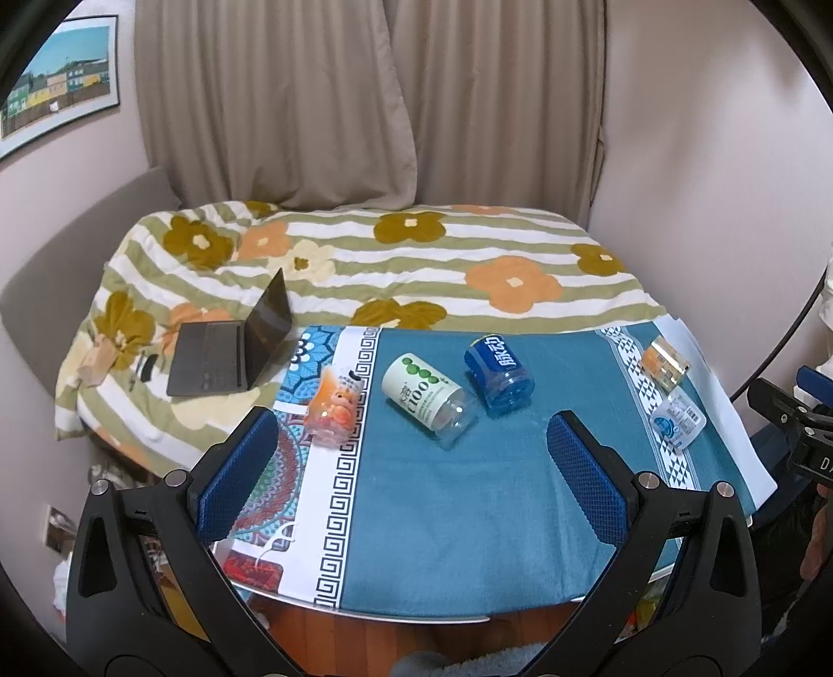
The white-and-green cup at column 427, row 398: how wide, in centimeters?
6.5 cm wide.
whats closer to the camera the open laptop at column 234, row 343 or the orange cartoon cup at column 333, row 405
The orange cartoon cup, by the look of it.
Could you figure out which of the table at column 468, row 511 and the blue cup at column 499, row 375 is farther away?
The blue cup is further away.
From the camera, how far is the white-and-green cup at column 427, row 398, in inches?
It's about 13.9 in away.
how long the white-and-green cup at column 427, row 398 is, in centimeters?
My estimate is 12.2 cm.
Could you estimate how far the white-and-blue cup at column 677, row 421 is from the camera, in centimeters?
Depth: 31.0 cm.
